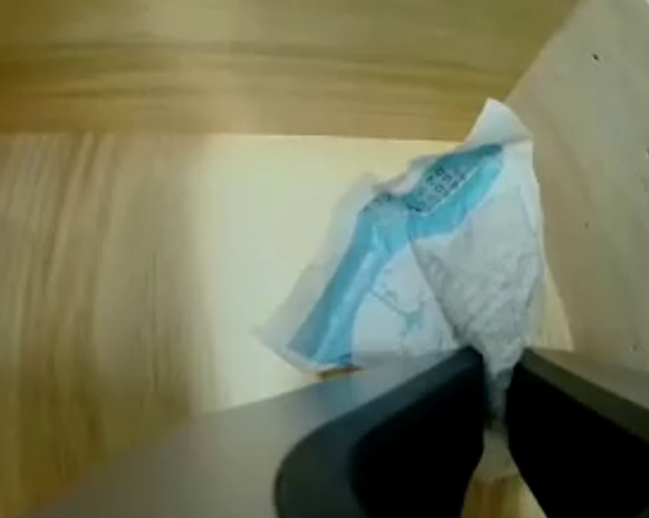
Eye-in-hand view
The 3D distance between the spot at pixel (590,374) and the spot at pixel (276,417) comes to 0.071 meters.
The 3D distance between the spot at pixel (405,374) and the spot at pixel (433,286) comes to 0.030 meters.
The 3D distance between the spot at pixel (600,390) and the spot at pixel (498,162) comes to 0.068 meters.
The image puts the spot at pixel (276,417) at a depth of 0.078 meters.
